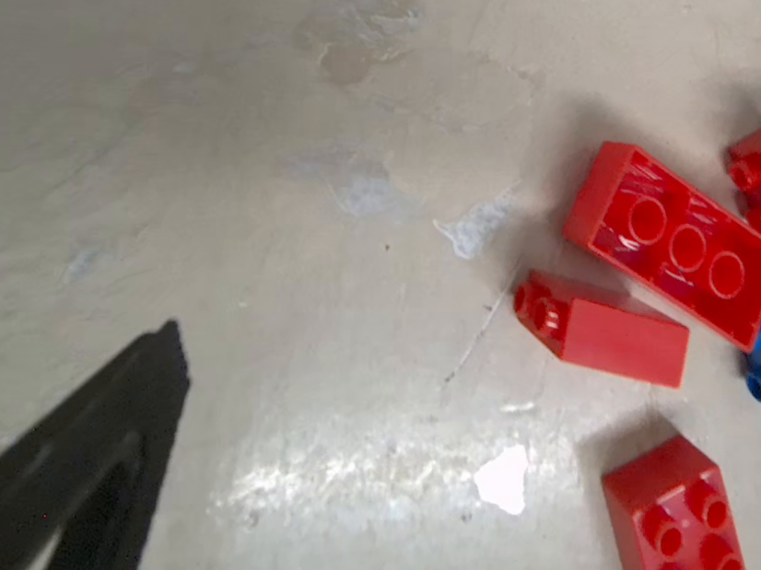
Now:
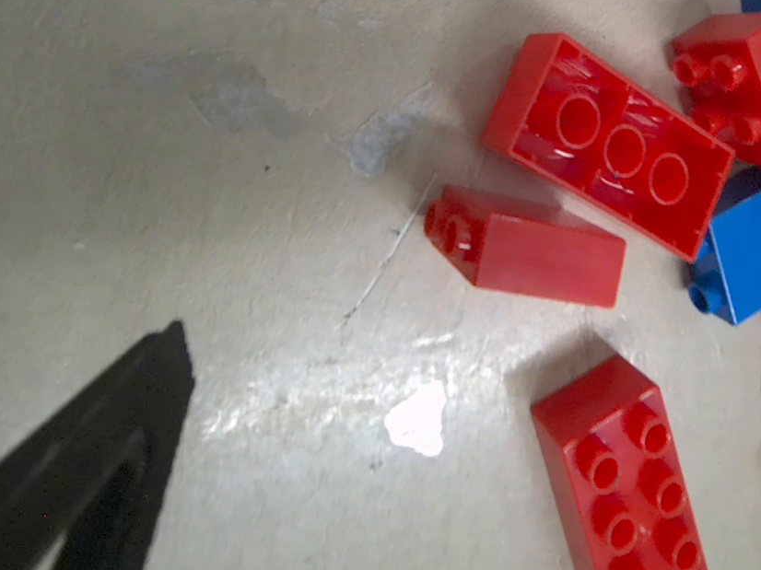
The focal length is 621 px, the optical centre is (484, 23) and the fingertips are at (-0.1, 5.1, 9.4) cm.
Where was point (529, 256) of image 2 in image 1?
[604, 337]
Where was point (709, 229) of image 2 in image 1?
out of view
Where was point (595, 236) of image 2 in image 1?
[661, 322]
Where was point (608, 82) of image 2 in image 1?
[672, 185]
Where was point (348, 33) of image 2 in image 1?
[455, 136]
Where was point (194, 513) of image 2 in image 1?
[319, 544]
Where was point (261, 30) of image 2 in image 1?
[387, 133]
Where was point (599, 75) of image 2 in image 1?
[664, 179]
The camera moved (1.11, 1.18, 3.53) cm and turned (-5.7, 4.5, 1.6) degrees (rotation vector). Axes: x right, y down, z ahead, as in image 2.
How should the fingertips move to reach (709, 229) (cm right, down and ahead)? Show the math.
In image 1: out of view, so can't triangulate
Depth by eye ≈ 18.3 cm
Right of the camera ≈ 6.7 cm
Down from the camera ≈ 5.7 cm
Offset = (right, down, depth) − fingertips = (6.7, 5.7, 18.3) − (-0.1, 5.1, 9.4) = (6.8, 0.6, 8.9) cm
Between the fingers? no
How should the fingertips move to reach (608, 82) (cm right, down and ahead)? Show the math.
In image 1: (672, 185)
Lens distortion: small, but non-square pixels can throw off triangulation
Depth by eye ≈ 16.4 cm
Right of the camera = (x − centre x) × depth ÷ focal length = (608 − 484) × 16.4 ÷ 621 = 3.3 cm
Down from the camera = (y − centre y) × depth ÷ focal length = (82 − 23) × 16.4 ÷ 621 = 1.6 cm
Offset = (right, down, depth) − fingertips = (3.3, 1.6, 16.4) − (-0.1, 5.1, 9.4) = (3.4, -3.5, 7.0) cm
Between the fingers? no
